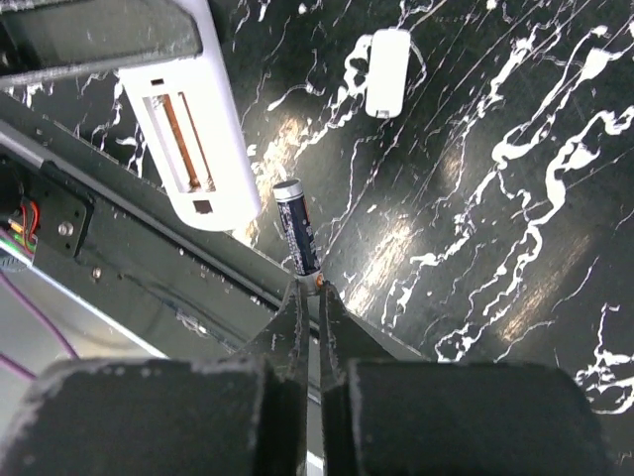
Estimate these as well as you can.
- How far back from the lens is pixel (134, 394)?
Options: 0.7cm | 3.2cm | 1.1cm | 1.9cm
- 3.2cm
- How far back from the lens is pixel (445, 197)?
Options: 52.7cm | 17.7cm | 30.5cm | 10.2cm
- 30.5cm
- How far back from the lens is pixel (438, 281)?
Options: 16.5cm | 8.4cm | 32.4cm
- 32.4cm
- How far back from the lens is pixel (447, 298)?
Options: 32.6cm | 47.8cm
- 32.6cm
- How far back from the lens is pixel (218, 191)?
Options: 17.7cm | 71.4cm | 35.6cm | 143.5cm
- 17.7cm
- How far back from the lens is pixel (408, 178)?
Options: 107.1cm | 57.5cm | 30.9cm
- 30.9cm
